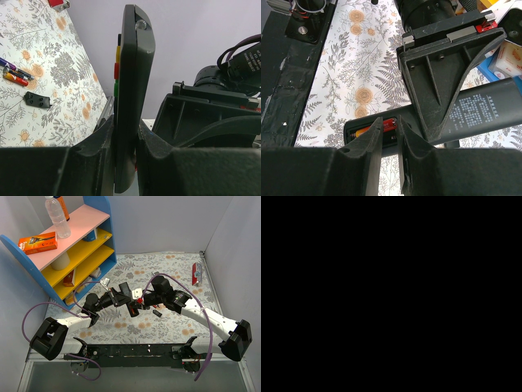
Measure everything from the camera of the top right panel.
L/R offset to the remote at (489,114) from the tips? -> 93 mm to the right
